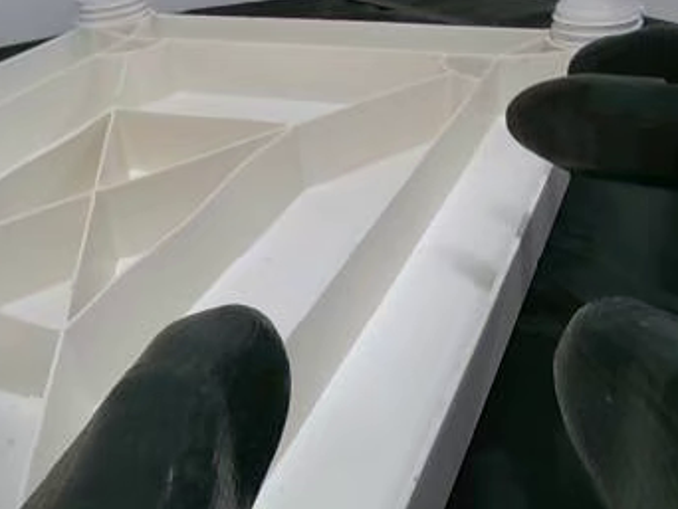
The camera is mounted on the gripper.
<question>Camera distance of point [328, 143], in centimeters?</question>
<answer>35.2 cm</answer>
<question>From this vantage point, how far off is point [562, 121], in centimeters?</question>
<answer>23.4 cm</answer>
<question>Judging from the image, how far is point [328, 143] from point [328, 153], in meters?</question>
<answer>0.004 m</answer>
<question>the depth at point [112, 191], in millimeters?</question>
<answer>304 mm</answer>
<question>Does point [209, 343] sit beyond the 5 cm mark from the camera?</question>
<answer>yes</answer>
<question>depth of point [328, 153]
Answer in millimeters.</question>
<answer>352 mm</answer>
